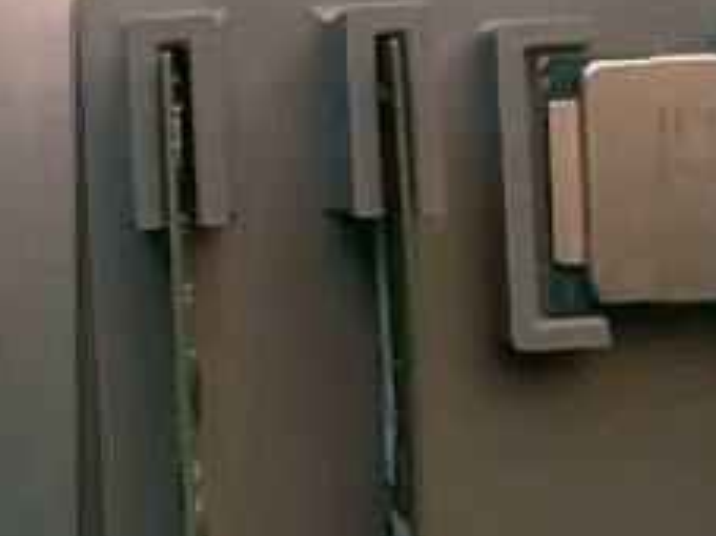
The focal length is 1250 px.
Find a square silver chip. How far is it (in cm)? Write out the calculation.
Pixel: (689, 134)
Endpoints: (686, 54), (697, 300)
Size in the image = √((697 − 686)² + (300 − 54)²) = 246 px
Physical size ≈ 4.3 cm
Depth = focal length × physical size ÷ size in the image = 1250 × 4.3 ÷ 246 = 21.8 cm
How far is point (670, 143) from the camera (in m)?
0.22
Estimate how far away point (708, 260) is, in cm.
21.6
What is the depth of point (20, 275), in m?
0.24
